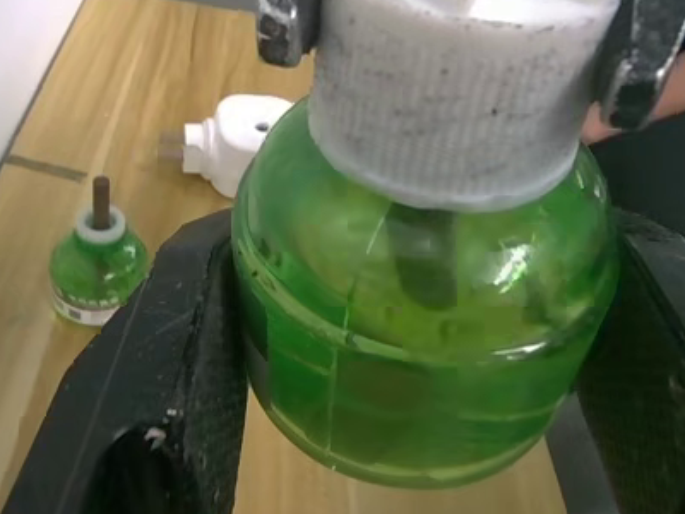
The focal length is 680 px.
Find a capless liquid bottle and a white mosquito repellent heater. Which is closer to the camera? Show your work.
Capless liquid bottle: at (96, 264), depth ≈ 29.0 cm
White mosquito repellent heater: at (235, 139), depth ≈ 36.6 cm
Compare the depths: 29.0 < 36.6
Closer to the camera: capless liquid bottle
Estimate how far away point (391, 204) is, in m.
0.061
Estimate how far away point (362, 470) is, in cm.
7.5
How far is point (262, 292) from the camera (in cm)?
6.9
